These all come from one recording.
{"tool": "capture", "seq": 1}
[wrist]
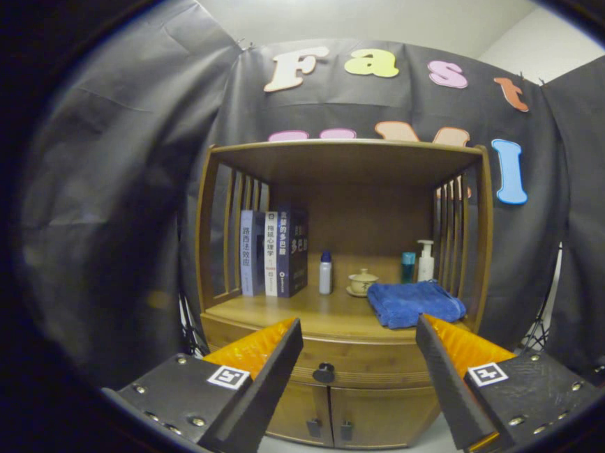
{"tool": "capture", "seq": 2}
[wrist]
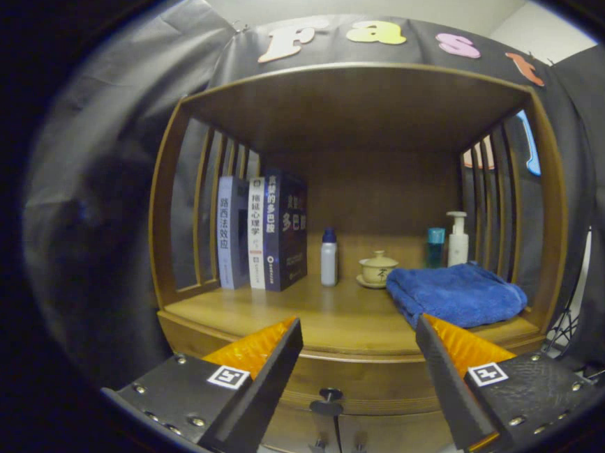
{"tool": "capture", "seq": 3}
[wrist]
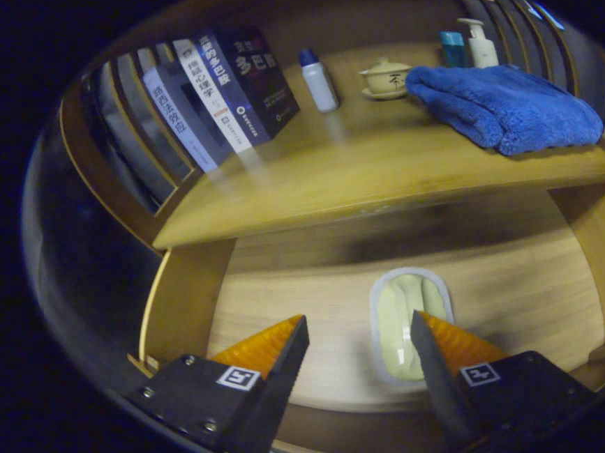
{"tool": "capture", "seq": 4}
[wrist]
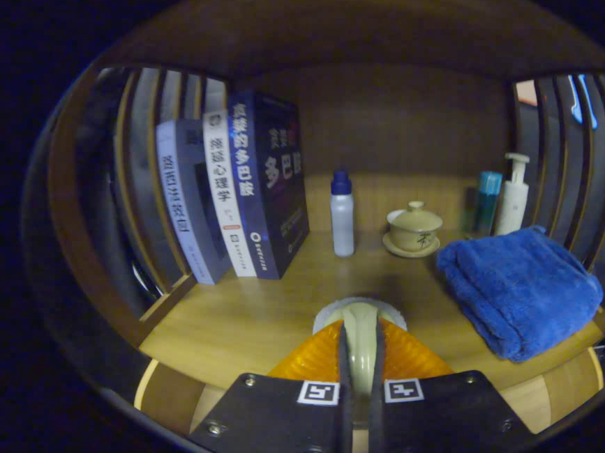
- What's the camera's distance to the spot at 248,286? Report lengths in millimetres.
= 288
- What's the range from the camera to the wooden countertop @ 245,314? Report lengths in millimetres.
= 236
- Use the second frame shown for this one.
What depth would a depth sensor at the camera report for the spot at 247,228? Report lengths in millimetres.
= 474
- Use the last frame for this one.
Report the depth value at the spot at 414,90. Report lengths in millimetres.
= 284
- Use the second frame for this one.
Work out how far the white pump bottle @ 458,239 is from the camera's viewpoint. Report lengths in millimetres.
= 394
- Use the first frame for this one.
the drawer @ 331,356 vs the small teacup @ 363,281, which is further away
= small teacup
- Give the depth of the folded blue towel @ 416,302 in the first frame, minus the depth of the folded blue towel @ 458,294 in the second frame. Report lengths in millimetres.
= 151
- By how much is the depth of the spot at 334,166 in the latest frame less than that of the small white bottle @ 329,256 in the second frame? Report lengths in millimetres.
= 84
